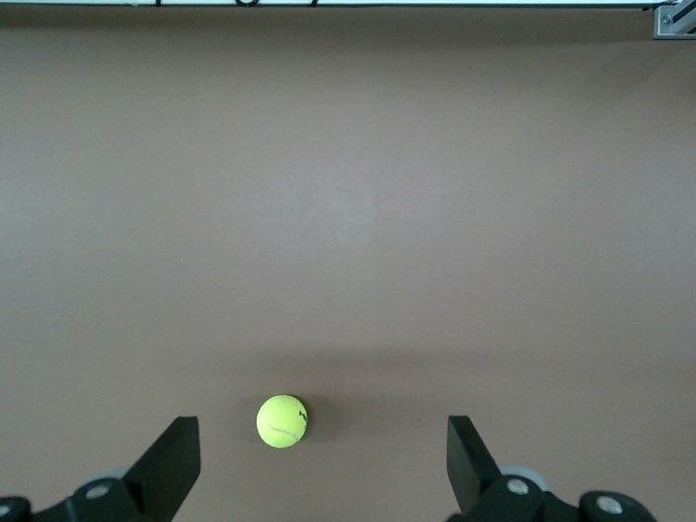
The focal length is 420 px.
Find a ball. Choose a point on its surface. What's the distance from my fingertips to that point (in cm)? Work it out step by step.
Where the fingertips would meet: pixel (324, 425), depth ≈ 16.4 cm
Ball: pixel (283, 421), depth ≈ 52.5 cm
Forward = object depth − fingertip depth = 52.5 − 16.4 = 36.1 cm
Right of the fingertips ≈ -7.5 cm
Down from the fingertips ≈ 13.2 cm
Distance = √(forward² + right² + down²) = √(36.1² + (-7.5)² + 13.2²) = 39.2 cm
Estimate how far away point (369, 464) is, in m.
0.577
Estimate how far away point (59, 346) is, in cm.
58.5
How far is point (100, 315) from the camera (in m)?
0.584
